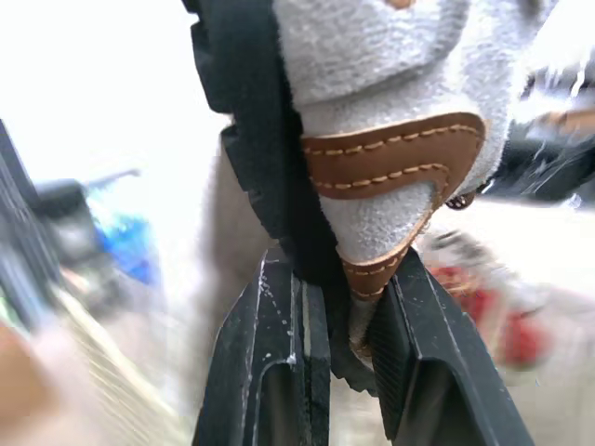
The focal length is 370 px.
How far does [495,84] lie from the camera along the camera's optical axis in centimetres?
5.8

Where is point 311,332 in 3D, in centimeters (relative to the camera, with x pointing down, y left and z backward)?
(1.8, -0.2, -6.5)

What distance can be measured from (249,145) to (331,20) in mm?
22

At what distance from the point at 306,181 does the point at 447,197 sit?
24mm

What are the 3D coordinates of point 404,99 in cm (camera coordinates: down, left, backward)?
(-1.8, -1.5, -5.4)

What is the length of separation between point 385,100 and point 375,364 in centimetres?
5.0

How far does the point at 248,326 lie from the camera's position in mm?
62

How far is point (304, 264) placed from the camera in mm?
69

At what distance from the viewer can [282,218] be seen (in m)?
0.064

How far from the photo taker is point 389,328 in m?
0.066

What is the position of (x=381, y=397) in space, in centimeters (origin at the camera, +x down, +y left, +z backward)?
(3.3, -1.5, -7.1)

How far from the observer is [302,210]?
6.3cm

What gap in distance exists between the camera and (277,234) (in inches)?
2.60

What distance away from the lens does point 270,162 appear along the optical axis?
2.38 inches

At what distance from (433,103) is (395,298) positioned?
3.3cm

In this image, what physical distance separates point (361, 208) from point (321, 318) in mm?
22

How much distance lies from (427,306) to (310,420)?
0.029 meters

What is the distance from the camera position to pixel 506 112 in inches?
2.39

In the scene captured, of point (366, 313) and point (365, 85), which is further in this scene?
point (366, 313)
